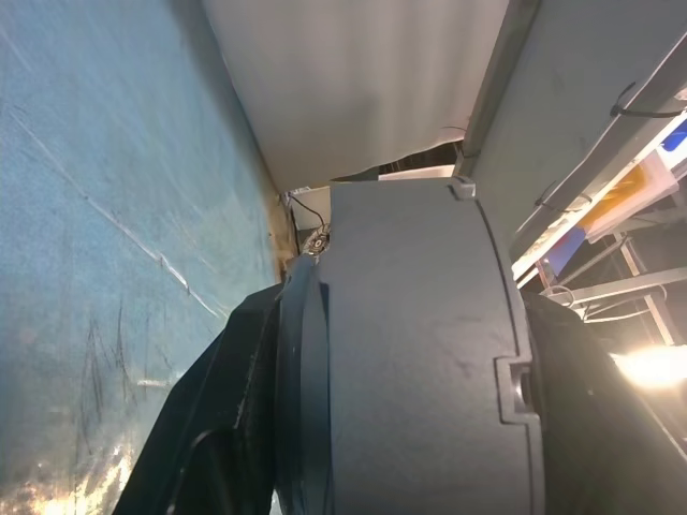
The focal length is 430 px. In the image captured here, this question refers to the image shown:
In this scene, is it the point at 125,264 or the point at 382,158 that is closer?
the point at 125,264

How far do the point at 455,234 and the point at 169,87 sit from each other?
328 mm

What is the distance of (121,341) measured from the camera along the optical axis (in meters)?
0.178

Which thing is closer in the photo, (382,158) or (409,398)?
(409,398)

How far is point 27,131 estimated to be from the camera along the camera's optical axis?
0.494ft

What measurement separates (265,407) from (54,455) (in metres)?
0.101

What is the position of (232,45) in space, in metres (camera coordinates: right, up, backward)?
(-0.160, 0.299, -0.579)

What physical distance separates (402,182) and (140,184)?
19.9cm

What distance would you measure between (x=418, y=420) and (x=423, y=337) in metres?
0.012

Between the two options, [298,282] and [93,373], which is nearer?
[298,282]

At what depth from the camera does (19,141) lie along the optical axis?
14.5 centimetres

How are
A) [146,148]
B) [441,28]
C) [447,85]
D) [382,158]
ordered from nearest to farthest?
1. [146,148]
2. [441,28]
3. [447,85]
4. [382,158]

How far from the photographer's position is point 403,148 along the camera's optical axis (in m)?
0.880

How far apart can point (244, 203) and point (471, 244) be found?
48.4 cm

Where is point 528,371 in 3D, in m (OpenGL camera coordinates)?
(0.028, -0.017, -0.065)

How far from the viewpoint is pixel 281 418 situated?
0.071m

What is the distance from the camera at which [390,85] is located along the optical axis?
28.17 inches

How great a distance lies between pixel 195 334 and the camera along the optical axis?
26.7 centimetres

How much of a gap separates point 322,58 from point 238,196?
28.1 centimetres

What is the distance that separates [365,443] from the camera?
0.197 feet

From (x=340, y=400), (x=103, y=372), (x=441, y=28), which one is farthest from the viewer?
(x=441, y=28)

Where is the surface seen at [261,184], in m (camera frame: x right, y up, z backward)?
(-0.145, 0.130, -0.714)

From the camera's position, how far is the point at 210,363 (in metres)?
0.069
